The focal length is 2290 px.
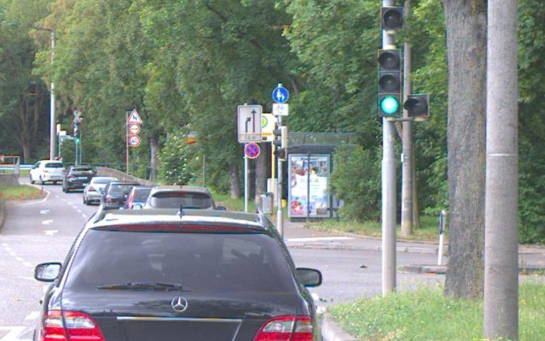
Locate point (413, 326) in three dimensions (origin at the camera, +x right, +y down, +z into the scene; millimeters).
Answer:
(1356, 1493, 22185)

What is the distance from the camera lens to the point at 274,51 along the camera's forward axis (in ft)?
259

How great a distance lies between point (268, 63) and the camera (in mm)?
78847

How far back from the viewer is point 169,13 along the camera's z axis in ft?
260

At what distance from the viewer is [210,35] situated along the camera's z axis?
78763 mm

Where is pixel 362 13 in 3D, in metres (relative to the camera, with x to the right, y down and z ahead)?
(2.54, -4.42, 65.35)

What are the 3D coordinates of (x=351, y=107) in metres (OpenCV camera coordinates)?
(2.66, -2.09, 77.54)

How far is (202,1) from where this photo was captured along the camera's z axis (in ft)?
252

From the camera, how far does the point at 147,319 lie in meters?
12.9

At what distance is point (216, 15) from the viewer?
251ft

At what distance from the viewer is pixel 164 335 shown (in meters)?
12.9

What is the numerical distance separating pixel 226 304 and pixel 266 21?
6488cm

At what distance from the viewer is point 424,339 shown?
20.6 meters
